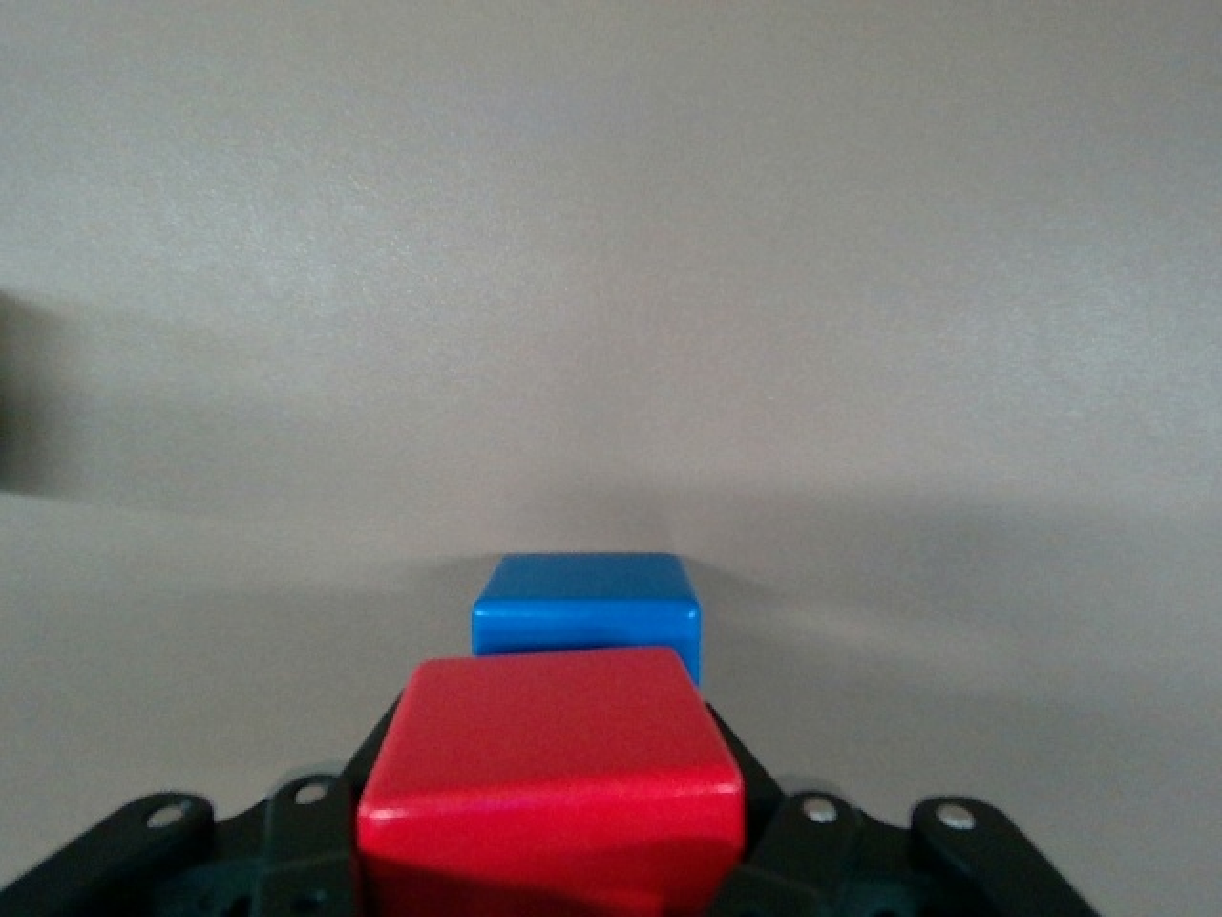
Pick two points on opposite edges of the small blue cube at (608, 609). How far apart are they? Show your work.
Physical size ≈ 5.0 cm
Edge pixels: (482, 591), (701, 623)
Size in the image = √((701 - 482)² + (623 - 591)²) = 221 px
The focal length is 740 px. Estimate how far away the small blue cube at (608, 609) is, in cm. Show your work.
Depth = focal length · physical size / size in the image = 740 · 5.0 / 221 = 16.7 cm
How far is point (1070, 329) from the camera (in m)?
0.200
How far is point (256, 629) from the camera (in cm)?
21.0
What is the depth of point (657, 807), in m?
0.102
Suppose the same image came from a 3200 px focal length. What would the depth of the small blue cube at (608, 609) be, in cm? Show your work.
Depth = focal length · physical size / size in the image = 3200 · 5.0 / 221 = 72.4 cm
